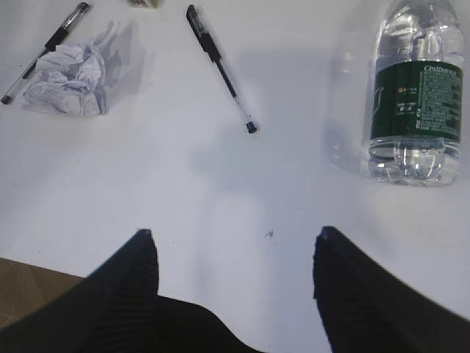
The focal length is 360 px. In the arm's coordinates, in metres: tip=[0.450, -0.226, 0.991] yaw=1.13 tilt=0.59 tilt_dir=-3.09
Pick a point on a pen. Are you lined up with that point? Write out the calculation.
Pen: pixel (203, 36)
Where the gripper would land: (298, 211)
Offset right in the picture ≈ -0.093 m
Offset up in the picture ≈ 0.173 m
Picture right, in the arm's axes = (cos(yaw), sin(yaw)) = (cos(1.13), sin(1.13)) = (0.427, 0.904)
Picture up, in the arm's axes = (-sin(yaw), cos(yaw)) = (-0.904, 0.427)
Move = offset right × picture right + offset up × picture up = -0.093 × (0.427, 0.904) + 0.173 × (-0.904, 0.427) = (-0.196, -0.010) m
Target = tip + move = (0.450, -0.226) + (-0.196, -0.010) = (0.254, -0.236) m
Length of the move = √((-0.196)² + (-0.010)²) = 0.196 m
Lined up (within 0.02 m)? 0.196 ≥ 0.02, so no
